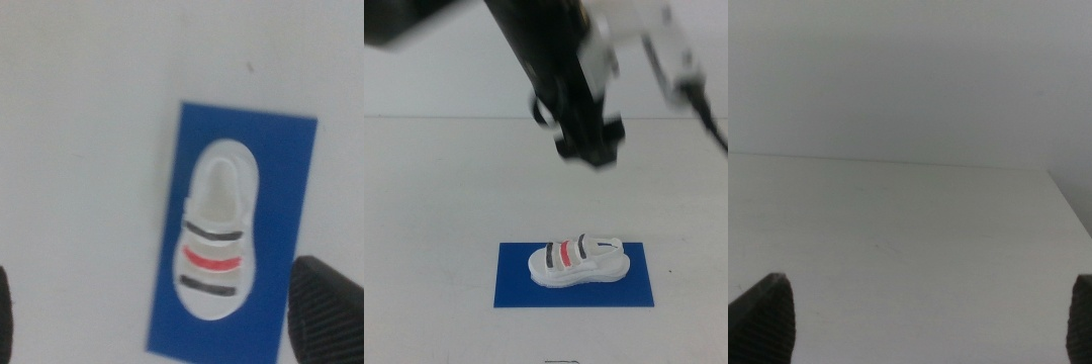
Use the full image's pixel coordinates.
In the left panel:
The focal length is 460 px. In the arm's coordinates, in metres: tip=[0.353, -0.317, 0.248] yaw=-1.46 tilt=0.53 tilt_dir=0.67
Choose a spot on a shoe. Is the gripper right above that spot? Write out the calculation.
Shoe: at (216, 233)
Going straight down, the gripper lands at: (240, 237)
Error right in the image ≈ -0.015 m
Error up in the image ≈ 0.005 m
Image right, in the arm's axes = (cos(yaw), sin(yaw)) = (cos(-1.46), sin(-1.46)) = (0.111, -0.994)
Image up, in the arm's axes = (-sin(yaw), cos(yaw)) = (0.994, 0.111)
Move = error right × image right + error up × image up = -0.015 × (0.111, -0.994) + 0.005 × (0.994, 0.111) = (0.003, 0.015) m
Goal = tip + move = (0.353, -0.317) + (0.003, 0.015) = (0.356, -0.302) m
Length of the move = √(0.003² + 0.015²) = 0.015 m
Lined up (within 0.02 m)? 0.015 < 0.02, so yes
